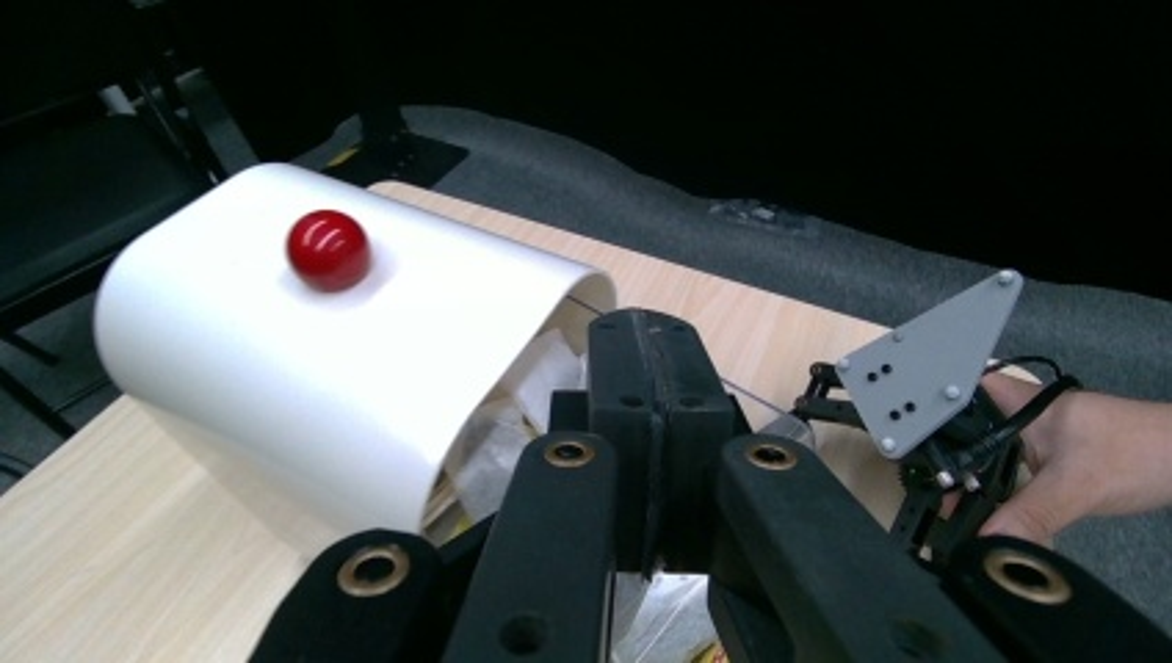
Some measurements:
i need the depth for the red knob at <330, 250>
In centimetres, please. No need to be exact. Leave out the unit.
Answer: 19
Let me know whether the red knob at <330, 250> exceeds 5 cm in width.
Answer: no
